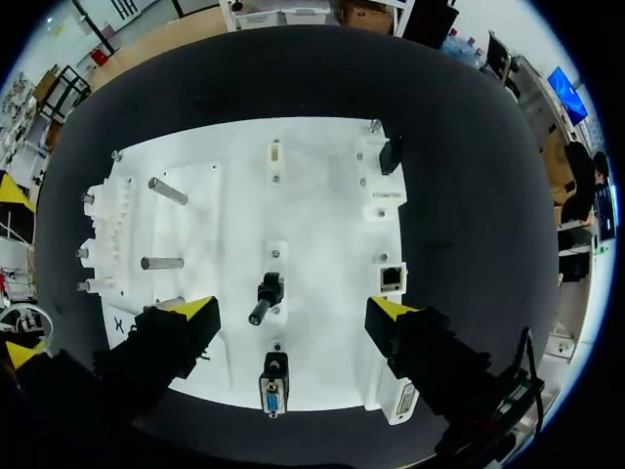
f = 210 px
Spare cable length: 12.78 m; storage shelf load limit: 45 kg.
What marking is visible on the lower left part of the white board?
A black letter X

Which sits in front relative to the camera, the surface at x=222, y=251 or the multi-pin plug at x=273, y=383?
multi-pin plug at x=273, y=383

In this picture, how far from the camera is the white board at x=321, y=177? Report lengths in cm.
15.4

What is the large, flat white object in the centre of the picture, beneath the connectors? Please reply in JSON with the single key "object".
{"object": "white board"}

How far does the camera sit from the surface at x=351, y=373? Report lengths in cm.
13.1

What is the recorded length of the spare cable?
12.78 m

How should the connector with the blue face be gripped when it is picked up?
Gently, by its black housing

